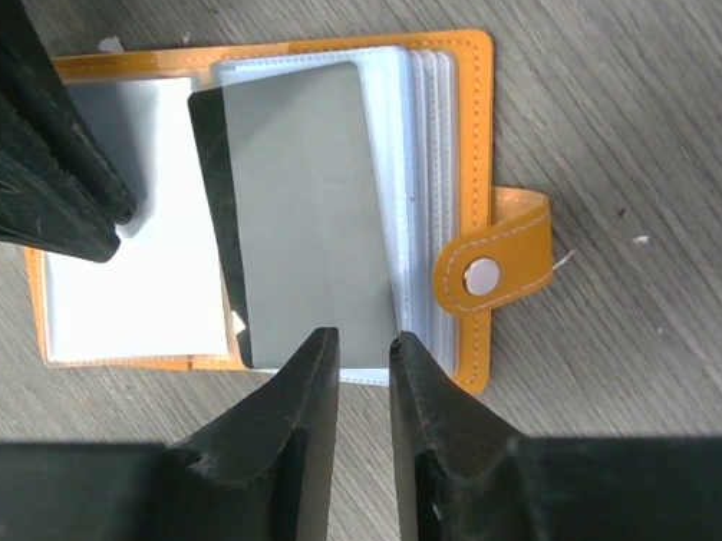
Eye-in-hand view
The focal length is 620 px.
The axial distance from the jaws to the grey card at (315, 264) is 3 cm.
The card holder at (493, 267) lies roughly 4 cm from the fingertips.
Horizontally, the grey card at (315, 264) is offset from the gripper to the left.
